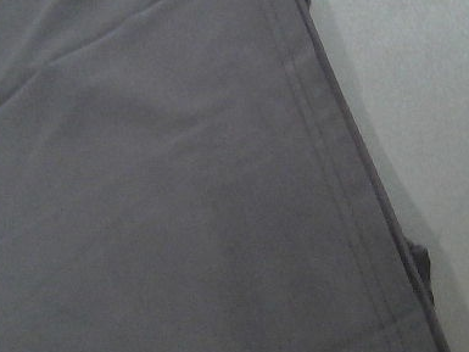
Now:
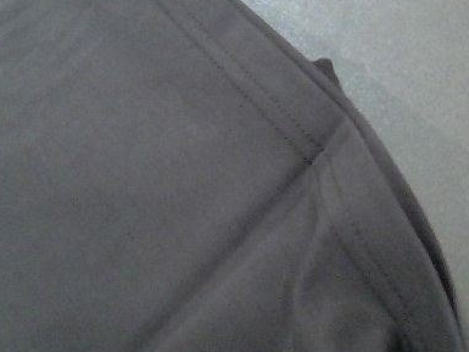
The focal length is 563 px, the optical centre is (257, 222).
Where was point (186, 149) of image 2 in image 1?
[301, 278]
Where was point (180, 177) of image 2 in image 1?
[290, 297]
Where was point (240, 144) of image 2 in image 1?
[338, 291]
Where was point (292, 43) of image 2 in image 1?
[403, 225]
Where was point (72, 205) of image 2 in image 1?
[214, 284]
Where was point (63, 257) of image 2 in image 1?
[199, 320]
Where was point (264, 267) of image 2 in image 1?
out of view
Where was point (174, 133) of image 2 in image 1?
[296, 262]
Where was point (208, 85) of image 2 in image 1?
[331, 235]
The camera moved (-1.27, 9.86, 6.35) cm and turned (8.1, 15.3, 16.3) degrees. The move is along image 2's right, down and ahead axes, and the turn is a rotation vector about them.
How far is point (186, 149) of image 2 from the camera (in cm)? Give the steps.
Same point in image 1: (301, 278)
Lens distortion: small
With the camera's turn undone = (301, 278) rotated by (-8.1, -15.3, -16.3) degrees = (177, 367)
Disparity in y = 367 - 149 = 218 px
Pixels from centre = 367 - 222 = 145 px
Depth = (focal length * move down - pixels from centre * move ahead) / disparity = (563 * 9.86 - 145 * 6.35) / 218 = (5551.18 - 920.75) / 218 = 4630.43 / 218 = 21.2 cm
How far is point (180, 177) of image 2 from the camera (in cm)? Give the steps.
Same point in image 1: (290, 297)
Lens distortion: small
With the camera's turn undone = (290, 297) rotated by (-8.1, -15.3, -16.3) degrees = (171, 390)
Disparity in y = 390 - 177 = 213 px
Pixels from centre = 390 - 222 = 168 px
Depth = (focal length * move down - pixels from centre * move ahead) / disparity = (563 * 9.86 - 168 * 6.35) / 213 = (5551.18 - 1066.8) / 213 = 4484.38 / 213 = 21.1 cm
